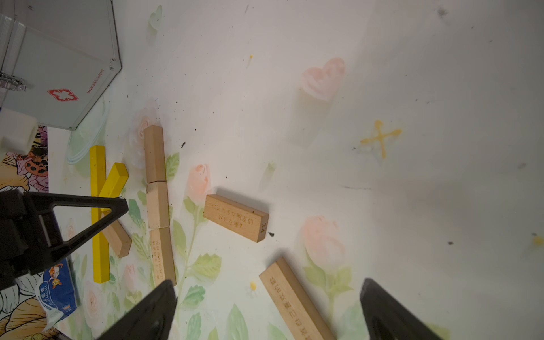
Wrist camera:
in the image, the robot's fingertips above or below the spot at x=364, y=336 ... Above.
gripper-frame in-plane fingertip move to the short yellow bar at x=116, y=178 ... Left: 25.7 centimetres, then down: 5.7 centimetres.
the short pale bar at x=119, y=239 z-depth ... 31.5 centimetres.
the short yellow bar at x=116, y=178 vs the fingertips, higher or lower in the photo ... Higher.
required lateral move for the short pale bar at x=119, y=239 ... Left.
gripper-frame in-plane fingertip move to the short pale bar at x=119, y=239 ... Left: 24.7 centimetres, then down: 13.9 centimetres.
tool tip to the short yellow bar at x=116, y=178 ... 34.5 centimetres.
